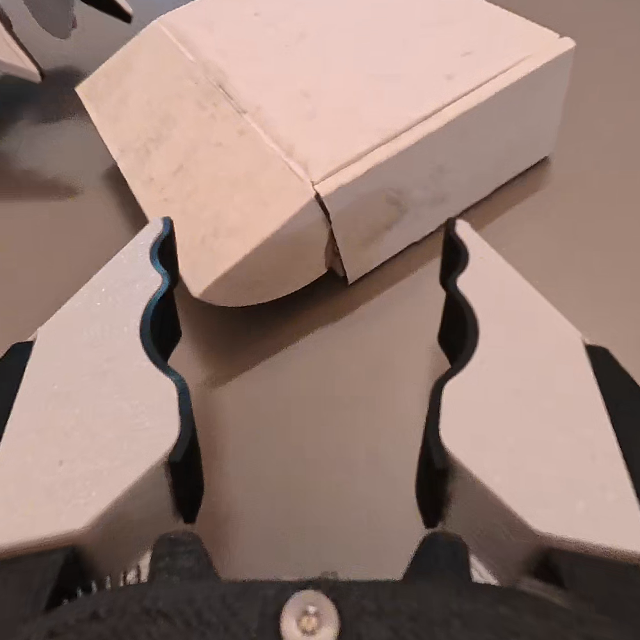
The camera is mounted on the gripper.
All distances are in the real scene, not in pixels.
Between point (322, 132) and point (477, 217), the distance is 8 cm.
The camera's distance to point (500, 150) comes out to 19 cm.
The range from the camera to point (81, 109) is 31 cm.
